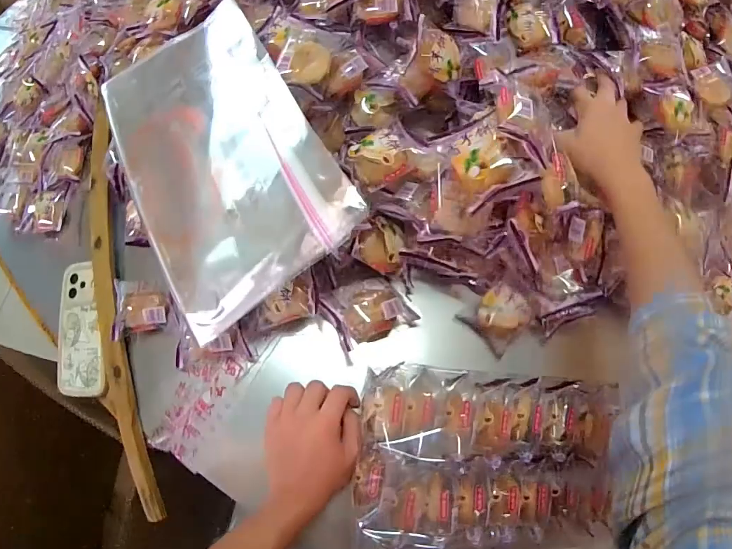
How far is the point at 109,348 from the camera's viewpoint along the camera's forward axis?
0.439m

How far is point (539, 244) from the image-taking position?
40.9cm

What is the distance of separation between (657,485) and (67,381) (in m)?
0.600

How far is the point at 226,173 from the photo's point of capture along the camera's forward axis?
16.78 inches

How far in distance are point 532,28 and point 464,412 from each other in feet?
1.391

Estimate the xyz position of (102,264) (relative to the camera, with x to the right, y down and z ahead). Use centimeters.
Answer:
(-33.1, -1.4, 46.6)

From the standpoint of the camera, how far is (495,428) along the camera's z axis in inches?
15.44

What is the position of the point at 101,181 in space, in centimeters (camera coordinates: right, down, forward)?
(-36.2, -12.4, 49.5)

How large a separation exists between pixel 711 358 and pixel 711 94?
394 millimetres

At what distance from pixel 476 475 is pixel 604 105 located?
0.414 metres

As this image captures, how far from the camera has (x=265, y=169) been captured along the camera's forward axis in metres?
0.408

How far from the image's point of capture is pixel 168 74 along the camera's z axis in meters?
0.481

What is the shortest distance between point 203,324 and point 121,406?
0.152 metres

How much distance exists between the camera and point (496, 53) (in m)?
0.412

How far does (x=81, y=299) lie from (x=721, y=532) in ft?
2.178

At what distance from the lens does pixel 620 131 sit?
38.4 centimetres

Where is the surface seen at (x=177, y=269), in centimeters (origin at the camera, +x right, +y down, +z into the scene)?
(-20.5, -0.6, 43.7)

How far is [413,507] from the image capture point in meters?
0.355

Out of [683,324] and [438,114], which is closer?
[683,324]
